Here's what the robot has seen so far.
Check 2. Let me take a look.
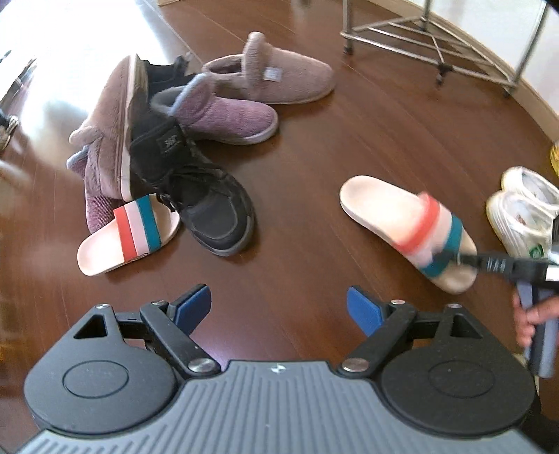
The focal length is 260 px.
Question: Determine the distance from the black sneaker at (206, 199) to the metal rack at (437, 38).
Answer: The real-world distance between the black sneaker at (206, 199) and the metal rack at (437, 38) is approximately 78.9 cm.

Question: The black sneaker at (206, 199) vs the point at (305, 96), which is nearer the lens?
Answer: Out of the black sneaker at (206, 199) and the point at (305, 96), closest to the camera is the black sneaker at (206, 199).

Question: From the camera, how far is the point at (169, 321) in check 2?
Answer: The point at (169, 321) in check 2 is at a depth of 8.2 cm.

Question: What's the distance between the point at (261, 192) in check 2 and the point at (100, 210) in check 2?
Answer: The straight-line distance between the point at (261, 192) in check 2 and the point at (100, 210) in check 2 is 32.2 cm.

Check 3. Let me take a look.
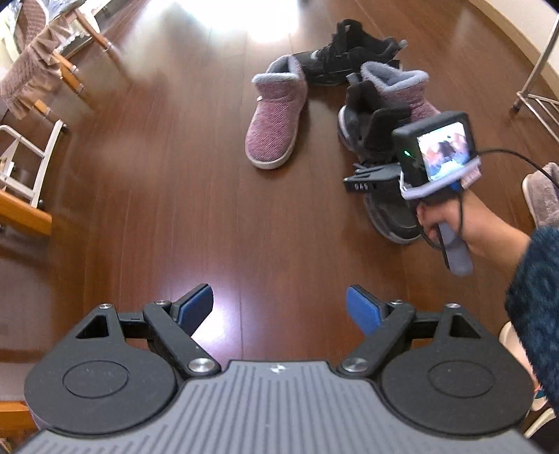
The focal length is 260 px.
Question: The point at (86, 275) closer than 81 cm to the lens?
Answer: Yes.

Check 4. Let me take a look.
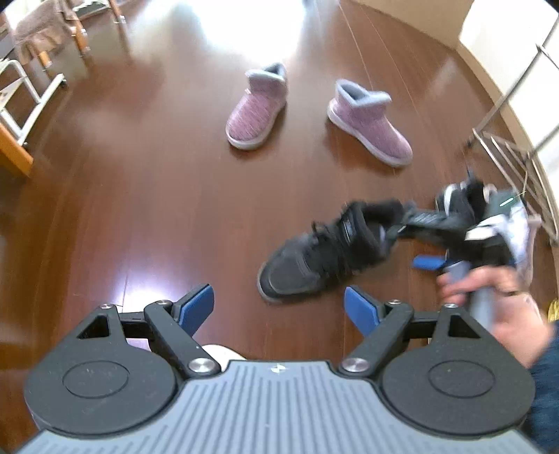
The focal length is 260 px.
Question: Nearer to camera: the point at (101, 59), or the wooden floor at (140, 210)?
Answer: Between the wooden floor at (140, 210) and the point at (101, 59), the nearer to the camera turns out to be the wooden floor at (140, 210).

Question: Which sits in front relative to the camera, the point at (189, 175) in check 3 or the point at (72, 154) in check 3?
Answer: Of the two, the point at (189, 175) in check 3 and the point at (72, 154) in check 3, the one nearest the camera is the point at (189, 175) in check 3.

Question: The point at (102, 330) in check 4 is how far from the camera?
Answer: Seen from the camera, the point at (102, 330) in check 4 lies at a depth of 7.6 cm.

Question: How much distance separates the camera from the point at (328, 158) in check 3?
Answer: Looking through the camera, the point at (328, 158) in check 3 is about 48.3 cm away.

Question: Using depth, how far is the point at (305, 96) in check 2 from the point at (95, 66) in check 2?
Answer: The distance from the point at (305, 96) in check 2 to the point at (95, 66) in check 2 is 107.8 cm.

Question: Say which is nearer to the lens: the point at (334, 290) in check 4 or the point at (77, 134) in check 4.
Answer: From the camera's viewpoint, the closer of the point at (334, 290) in check 4 and the point at (77, 134) in check 4 is the point at (334, 290) in check 4.

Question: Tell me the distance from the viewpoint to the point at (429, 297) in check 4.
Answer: The range from the camera to the point at (429, 297) in check 4 is 47.5 cm.

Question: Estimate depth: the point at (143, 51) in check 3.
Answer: In camera coordinates, the point at (143, 51) in check 3 has a depth of 78.1 cm.

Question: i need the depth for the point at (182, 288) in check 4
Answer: The camera is separated from the point at (182, 288) in check 4 by 45.0 cm.

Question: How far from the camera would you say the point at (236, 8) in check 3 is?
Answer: The point at (236, 8) in check 3 has a depth from the camera of 76.6 cm.

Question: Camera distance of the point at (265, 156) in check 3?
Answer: The point at (265, 156) in check 3 is at a depth of 46.6 cm.

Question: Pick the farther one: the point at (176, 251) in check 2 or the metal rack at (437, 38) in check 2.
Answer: Between the point at (176, 251) in check 2 and the metal rack at (437, 38) in check 2, the greater distance from the camera belongs to the metal rack at (437, 38) in check 2.

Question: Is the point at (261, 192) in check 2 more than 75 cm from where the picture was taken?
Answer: No.

